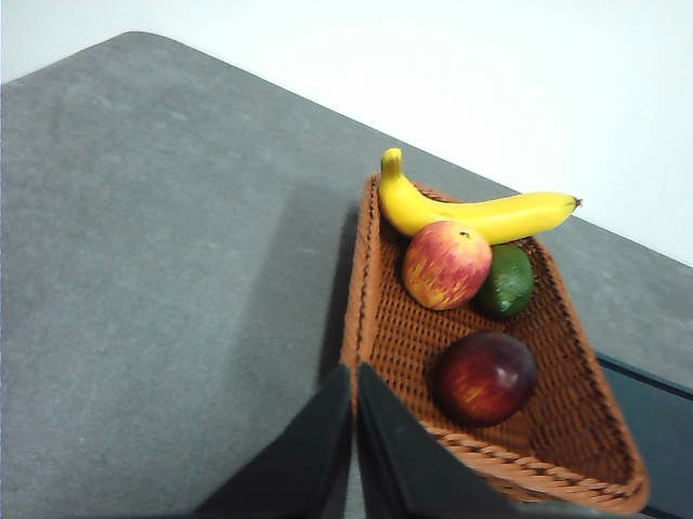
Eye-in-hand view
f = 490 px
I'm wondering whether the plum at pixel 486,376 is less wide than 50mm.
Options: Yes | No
No
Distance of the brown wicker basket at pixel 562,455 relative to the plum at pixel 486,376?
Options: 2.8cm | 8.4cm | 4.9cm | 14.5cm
8.4cm
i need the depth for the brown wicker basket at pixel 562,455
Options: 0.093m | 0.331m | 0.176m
0.331m
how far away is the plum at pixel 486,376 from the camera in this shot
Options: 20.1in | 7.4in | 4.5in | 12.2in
12.2in
